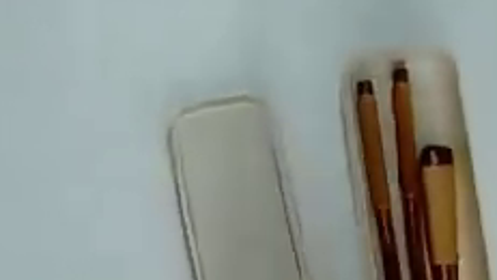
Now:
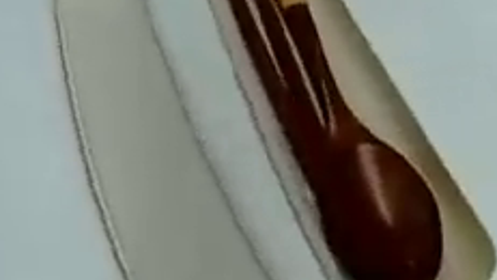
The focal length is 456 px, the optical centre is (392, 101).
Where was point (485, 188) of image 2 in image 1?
out of view
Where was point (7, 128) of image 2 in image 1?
[121, 271]
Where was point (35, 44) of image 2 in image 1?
[148, 177]
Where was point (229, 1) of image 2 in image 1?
[376, 216]
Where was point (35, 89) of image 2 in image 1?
[151, 240]
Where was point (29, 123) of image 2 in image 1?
[146, 278]
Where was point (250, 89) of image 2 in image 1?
out of view
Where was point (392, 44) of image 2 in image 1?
out of view
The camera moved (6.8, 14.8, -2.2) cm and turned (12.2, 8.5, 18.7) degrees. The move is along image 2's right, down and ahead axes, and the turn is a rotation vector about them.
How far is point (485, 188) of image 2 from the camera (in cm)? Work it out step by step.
Match in image 1: out of view, so can't triangulate
Depth ≈ 17.8 cm
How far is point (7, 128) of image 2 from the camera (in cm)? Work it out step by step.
Match in image 1: (121, 271)
Lens distortion: too large to triangulate
Depth ≈ 16.1 cm
